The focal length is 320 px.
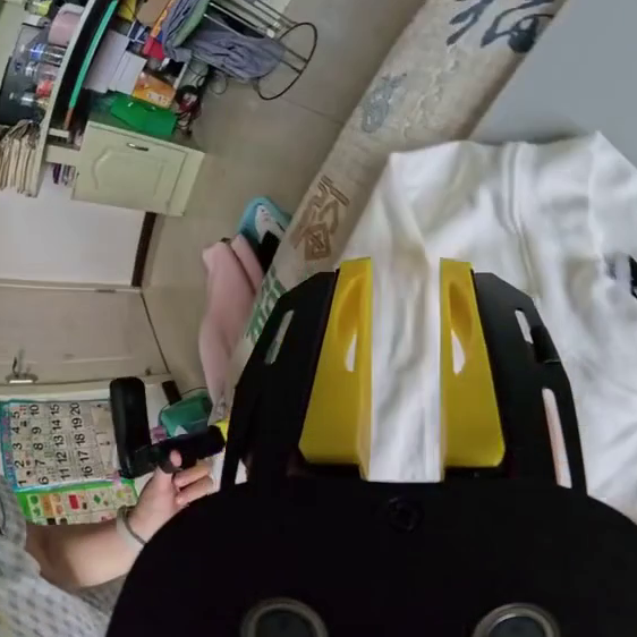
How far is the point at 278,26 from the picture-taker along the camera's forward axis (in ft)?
3.364

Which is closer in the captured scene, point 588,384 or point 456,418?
point 456,418

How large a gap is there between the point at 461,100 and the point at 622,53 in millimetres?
117

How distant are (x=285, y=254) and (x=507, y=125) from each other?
23.7 centimetres

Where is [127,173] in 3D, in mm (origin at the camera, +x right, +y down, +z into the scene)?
(-930, -613, 1296)

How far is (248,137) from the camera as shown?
116.0cm

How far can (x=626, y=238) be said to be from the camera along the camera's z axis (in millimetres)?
105

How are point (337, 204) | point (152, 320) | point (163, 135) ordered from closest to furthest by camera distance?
point (337, 204) → point (163, 135) → point (152, 320)

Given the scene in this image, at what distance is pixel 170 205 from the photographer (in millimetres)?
1541

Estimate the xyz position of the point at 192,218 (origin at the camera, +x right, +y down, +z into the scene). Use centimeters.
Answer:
(-66.4, -48.0, 155.5)

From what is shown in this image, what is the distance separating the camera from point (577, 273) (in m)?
0.126

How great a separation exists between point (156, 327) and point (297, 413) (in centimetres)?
224.6

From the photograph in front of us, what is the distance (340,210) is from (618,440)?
0.261 metres

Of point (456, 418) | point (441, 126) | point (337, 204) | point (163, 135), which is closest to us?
point (456, 418)

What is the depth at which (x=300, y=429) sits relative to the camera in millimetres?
71

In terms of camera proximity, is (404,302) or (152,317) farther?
(152,317)

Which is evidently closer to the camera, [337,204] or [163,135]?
[337,204]

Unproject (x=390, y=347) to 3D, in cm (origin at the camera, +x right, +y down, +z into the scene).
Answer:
(4.8, 2.0, 21.2)

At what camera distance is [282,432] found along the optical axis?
71 mm

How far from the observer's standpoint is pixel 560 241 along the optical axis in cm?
13.1

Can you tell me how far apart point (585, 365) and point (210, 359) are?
0.626m

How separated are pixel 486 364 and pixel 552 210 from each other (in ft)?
0.404

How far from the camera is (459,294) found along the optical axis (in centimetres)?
9.2
